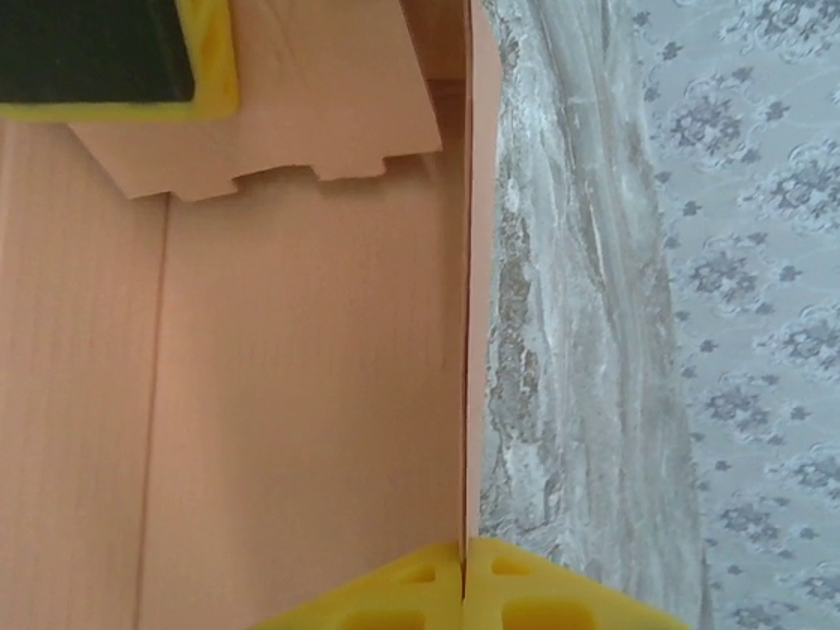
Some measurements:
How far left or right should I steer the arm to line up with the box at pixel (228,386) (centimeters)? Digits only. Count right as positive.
-5.8
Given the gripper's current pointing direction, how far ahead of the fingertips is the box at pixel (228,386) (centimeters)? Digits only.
6.0
